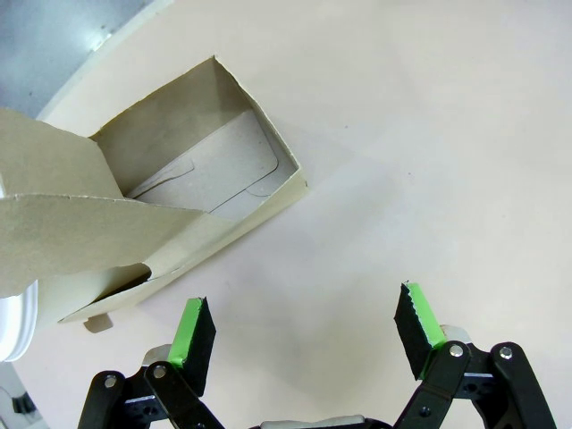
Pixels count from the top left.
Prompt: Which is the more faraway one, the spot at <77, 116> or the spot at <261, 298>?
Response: Comparing the spot at <77, 116> with the spot at <261, 298>, the object at greater depth is the spot at <77, 116>.

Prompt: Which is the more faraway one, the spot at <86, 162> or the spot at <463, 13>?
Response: Comparing the spot at <86, 162> with the spot at <463, 13>, the object at greater depth is the spot at <463, 13>.

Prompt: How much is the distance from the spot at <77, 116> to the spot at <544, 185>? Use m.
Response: The spot at <77, 116> and the spot at <544, 185> sit about 0.454 m from each other.

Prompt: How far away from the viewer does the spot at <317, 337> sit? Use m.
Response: Along the camera's viewing axis, the spot at <317, 337> is 0.234 m out.

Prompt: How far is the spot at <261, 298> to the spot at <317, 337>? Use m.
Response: A string stretched from the spot at <261, 298> to the spot at <317, 337> would measure 0.052 m.

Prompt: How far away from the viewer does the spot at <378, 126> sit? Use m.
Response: The distance from the camera to the spot at <378, 126> comes out to 0.237 m.

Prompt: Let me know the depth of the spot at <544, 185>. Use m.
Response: The depth at the spot at <544, 185> is 0.212 m.

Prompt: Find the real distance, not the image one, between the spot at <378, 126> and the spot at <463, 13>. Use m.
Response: The distance separating the spot at <378, 126> and the spot at <463, 13> is roughly 0.157 m.

